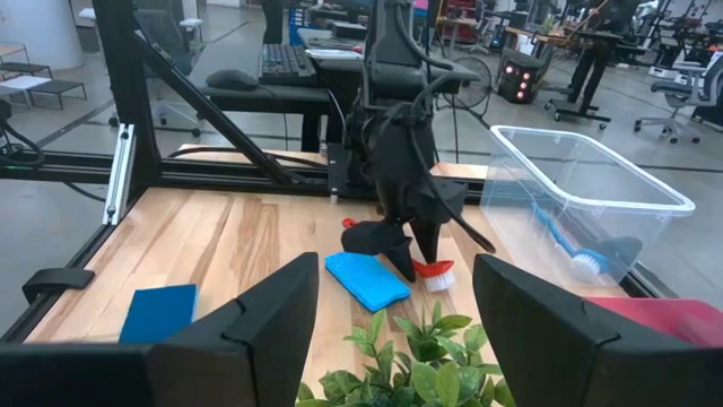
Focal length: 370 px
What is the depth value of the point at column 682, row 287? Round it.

Along the camera's viewing axis, the point at column 682, row 287 is 2.0 meters out.

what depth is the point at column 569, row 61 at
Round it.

The point at column 569, row 61 has a depth from the camera of 4.8 meters.

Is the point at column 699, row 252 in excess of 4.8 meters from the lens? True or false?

False

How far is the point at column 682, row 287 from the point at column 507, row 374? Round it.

Taking depth into account, the point at column 682, row 287 and the point at column 507, row 374 are 2.6 meters apart.

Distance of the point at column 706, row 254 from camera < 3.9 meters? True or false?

True

